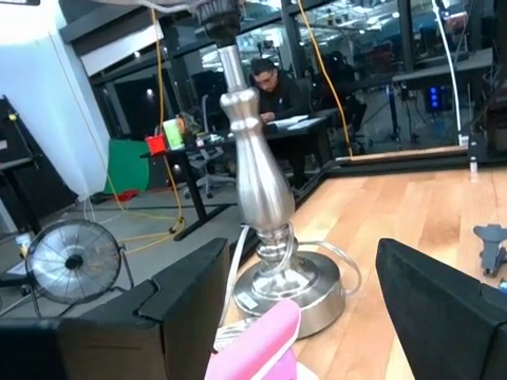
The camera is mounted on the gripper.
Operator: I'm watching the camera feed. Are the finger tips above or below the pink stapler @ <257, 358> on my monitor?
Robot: above
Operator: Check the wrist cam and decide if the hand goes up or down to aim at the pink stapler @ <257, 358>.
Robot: down
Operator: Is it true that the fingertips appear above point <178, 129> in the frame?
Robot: no
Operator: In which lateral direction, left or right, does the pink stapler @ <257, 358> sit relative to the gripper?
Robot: left
